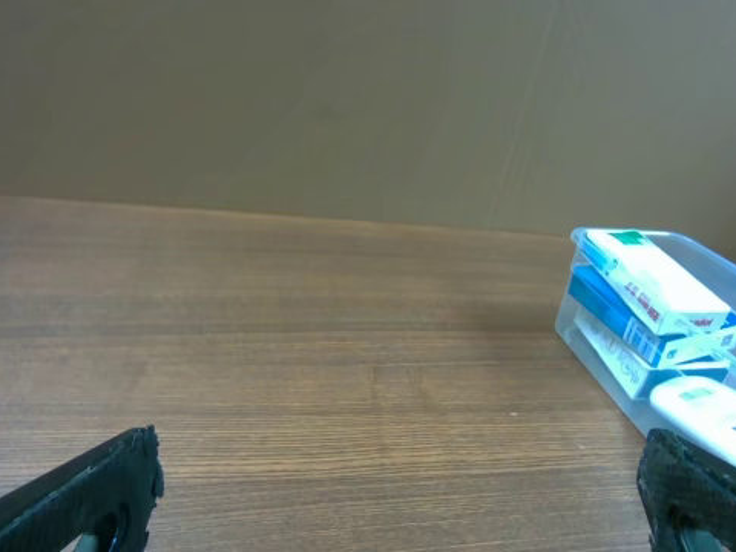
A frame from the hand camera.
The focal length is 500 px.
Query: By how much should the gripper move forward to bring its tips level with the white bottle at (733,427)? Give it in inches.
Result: 6.6
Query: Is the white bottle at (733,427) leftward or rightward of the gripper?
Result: right
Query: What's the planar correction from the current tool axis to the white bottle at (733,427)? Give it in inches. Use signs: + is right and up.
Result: [8.2, -5.9]
